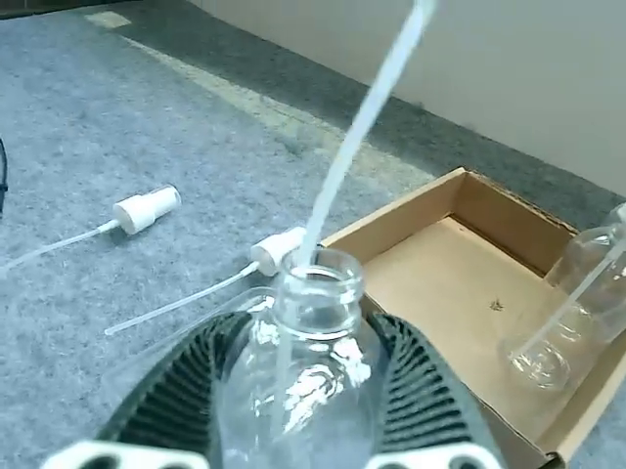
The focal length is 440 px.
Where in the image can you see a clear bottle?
[315, 371]

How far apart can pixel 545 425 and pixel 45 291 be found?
284 mm

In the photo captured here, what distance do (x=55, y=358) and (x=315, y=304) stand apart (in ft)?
0.596

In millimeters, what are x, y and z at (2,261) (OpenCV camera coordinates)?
(-195, 16, 267)

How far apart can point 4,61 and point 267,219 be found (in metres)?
0.367

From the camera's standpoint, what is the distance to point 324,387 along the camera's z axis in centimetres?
11.5

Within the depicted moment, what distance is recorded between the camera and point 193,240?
0.299 metres

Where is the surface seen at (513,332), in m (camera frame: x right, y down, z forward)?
(0.116, 0.060, 0.272)

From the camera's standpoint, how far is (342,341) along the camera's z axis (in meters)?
0.116

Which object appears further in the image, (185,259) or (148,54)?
(148,54)

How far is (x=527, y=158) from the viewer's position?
0.438m

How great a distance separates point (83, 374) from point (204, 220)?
129 millimetres

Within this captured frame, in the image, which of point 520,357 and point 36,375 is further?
point 520,357

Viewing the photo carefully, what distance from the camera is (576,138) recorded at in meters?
0.412

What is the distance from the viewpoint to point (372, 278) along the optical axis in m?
0.290

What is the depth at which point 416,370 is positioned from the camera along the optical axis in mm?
97

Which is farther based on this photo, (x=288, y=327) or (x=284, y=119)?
(x=284, y=119)

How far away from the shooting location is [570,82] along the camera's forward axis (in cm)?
39.5
